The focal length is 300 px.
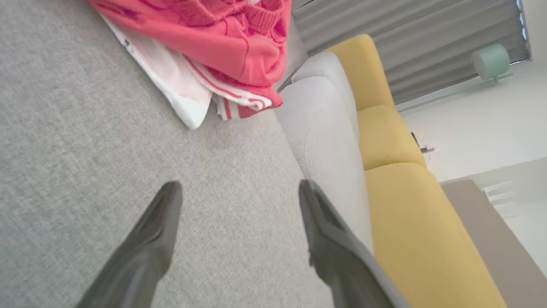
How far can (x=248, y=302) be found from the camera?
19.8 centimetres

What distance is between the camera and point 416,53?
135.20 inches

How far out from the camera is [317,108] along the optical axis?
3.303ft

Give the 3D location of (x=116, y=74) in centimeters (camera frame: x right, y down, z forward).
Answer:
(-8.6, -4.4, 15.6)

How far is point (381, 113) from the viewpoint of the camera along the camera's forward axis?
252.4 centimetres

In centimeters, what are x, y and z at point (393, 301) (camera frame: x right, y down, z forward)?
(2.5, 3.1, 6.4)

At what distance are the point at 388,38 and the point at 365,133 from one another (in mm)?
1730

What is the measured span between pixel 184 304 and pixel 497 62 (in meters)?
3.450

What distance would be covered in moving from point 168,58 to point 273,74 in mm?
86

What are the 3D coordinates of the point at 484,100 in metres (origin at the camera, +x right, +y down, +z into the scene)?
(1.838, -0.466, 2.795)

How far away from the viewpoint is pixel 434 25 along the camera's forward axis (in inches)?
130.26

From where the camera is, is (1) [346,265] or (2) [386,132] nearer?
(1) [346,265]

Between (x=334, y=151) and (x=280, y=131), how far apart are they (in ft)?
1.596

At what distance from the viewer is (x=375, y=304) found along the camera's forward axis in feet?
0.210

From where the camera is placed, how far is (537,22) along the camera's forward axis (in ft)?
10.189

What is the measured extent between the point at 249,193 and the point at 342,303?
0.178 meters

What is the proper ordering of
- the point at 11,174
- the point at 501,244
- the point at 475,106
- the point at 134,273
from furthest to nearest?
the point at 475,106 > the point at 501,244 > the point at 11,174 > the point at 134,273

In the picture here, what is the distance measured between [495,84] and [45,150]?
145.89 inches

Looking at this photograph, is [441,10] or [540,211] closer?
[540,211]

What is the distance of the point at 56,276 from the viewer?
0.334 feet

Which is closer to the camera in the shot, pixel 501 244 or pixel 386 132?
pixel 501 244

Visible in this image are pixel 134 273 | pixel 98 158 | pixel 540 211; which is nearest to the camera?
pixel 134 273

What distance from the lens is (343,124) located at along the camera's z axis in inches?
48.29
